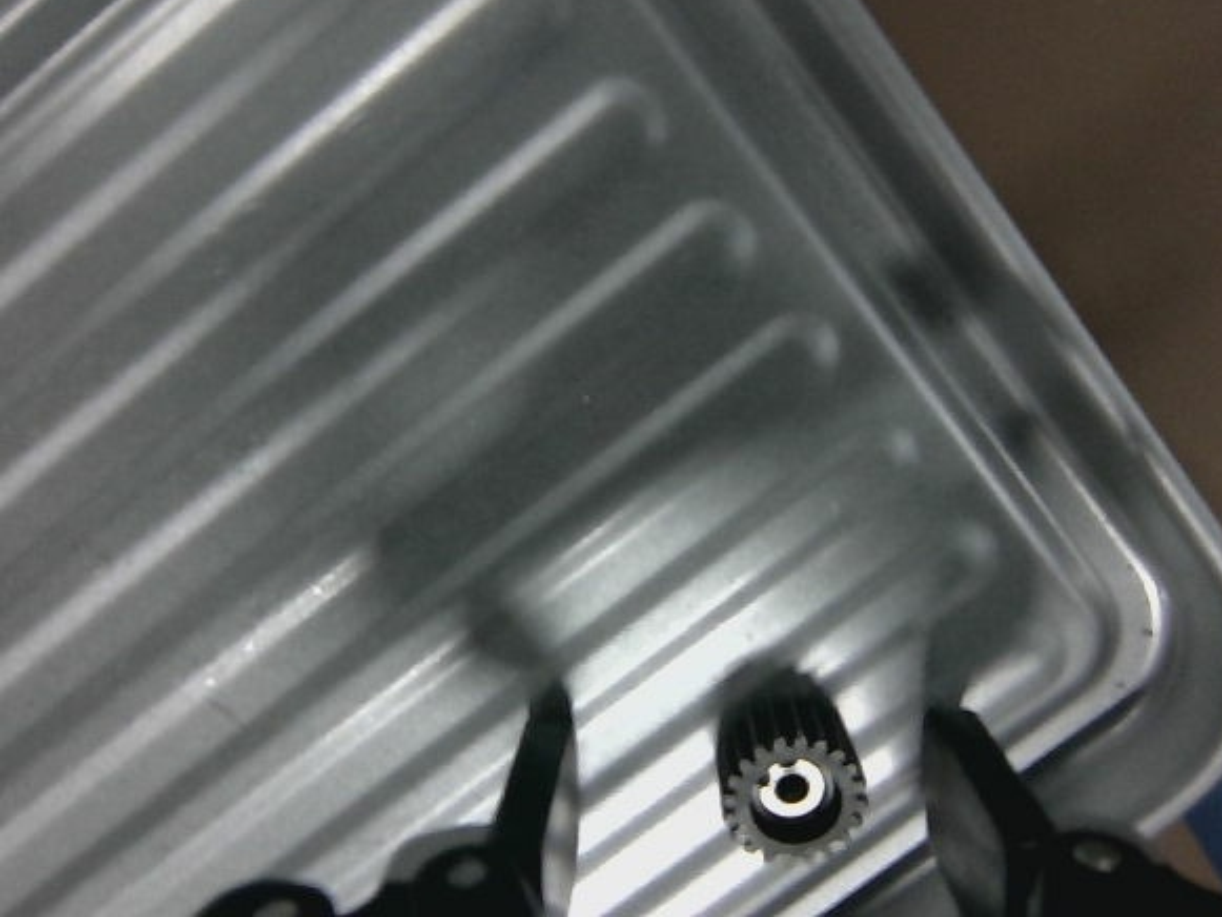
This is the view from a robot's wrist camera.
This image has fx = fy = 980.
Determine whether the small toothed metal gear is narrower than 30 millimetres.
yes
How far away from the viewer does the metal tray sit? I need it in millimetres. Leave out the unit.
138
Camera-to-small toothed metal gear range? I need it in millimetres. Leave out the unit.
147
